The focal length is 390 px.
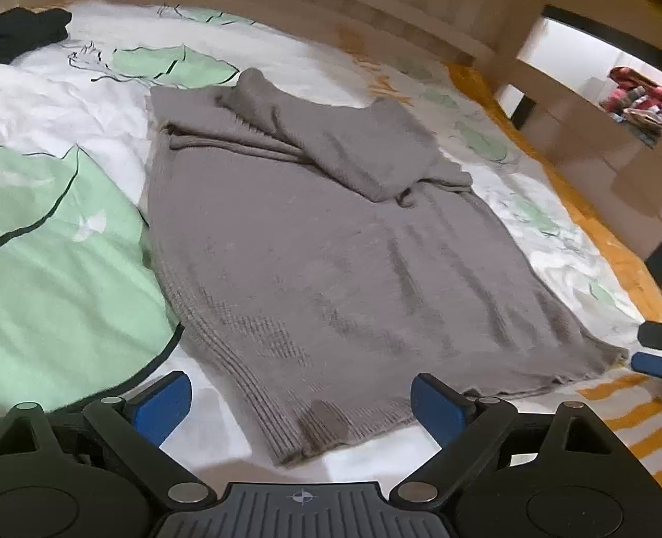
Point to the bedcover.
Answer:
[9, 275]

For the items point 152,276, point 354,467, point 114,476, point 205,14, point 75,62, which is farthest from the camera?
point 205,14

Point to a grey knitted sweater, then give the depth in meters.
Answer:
(332, 265), 0.271 meters

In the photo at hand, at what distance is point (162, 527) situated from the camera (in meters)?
0.047

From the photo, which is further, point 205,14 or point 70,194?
point 205,14

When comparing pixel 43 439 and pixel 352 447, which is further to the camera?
pixel 352 447

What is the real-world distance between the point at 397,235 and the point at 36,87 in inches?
17.31

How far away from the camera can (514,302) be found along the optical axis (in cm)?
33.8

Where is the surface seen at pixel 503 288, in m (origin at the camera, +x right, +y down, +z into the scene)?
(0.165, 0.016, 0.348)

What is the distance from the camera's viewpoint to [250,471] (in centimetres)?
14.8

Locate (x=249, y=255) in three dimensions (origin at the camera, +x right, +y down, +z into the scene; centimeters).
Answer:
(-5.1, -0.9, 24.4)

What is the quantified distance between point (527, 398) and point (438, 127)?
604 millimetres

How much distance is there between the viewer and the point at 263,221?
0.277 meters

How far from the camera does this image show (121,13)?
2.184 feet

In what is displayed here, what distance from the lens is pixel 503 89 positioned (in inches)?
48.22

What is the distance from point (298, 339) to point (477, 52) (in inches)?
57.25

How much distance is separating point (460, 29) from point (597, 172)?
782 mm

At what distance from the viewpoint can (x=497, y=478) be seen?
0.198 feet

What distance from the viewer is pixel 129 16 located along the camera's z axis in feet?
2.144
